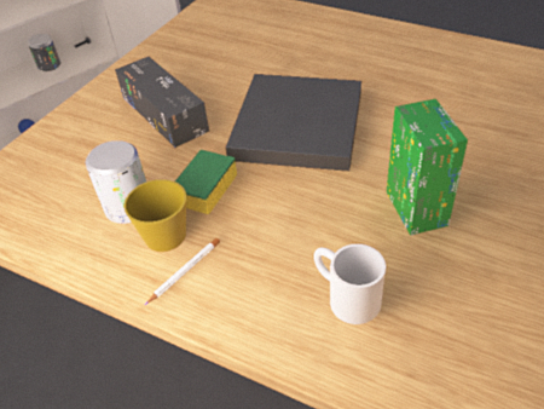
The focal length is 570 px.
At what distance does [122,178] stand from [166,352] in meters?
0.912

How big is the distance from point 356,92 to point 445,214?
1.081 feet

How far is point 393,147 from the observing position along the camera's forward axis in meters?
0.819

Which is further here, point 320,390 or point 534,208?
point 534,208

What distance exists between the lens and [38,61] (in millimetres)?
1818

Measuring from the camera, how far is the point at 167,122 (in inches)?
38.42

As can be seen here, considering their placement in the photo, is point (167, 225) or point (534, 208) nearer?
point (167, 225)

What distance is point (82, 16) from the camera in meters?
1.933

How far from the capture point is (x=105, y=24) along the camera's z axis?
183.1cm

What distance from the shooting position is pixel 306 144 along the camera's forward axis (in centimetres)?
94.5

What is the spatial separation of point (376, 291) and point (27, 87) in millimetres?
1481

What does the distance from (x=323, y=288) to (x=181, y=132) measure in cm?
39.7

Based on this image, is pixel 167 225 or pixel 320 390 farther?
pixel 167 225

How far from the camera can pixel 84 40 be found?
6.376 ft

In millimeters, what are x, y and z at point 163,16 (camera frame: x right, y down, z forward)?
(-313, -546, 1658)

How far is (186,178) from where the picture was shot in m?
0.896

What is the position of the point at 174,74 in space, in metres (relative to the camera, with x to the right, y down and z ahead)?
(-0.200, -0.268, 1.178)
